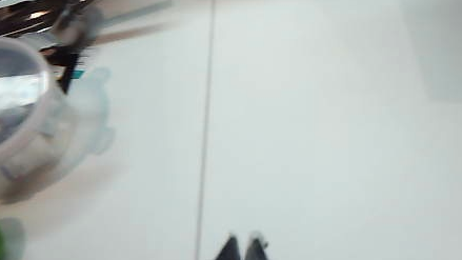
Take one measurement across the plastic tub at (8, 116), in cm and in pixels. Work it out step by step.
Actual size: about 16.1 cm
Edges: (9, 39), (9, 191)
Size in pixels = 191 - 39 = 152 px
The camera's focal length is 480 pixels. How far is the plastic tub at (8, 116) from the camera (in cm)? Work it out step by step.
Distance from the camera = focal length * actual size / size in pixels = 480 * 16.1 / 152 = 50.8 cm
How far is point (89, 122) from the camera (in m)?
0.555
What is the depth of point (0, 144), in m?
0.469
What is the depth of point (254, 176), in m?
0.454
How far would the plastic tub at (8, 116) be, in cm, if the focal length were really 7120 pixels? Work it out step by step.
Distance from the camera = focal length * actual size / size in pixels = 7120 * 16.1 / 152 = 754.2 cm
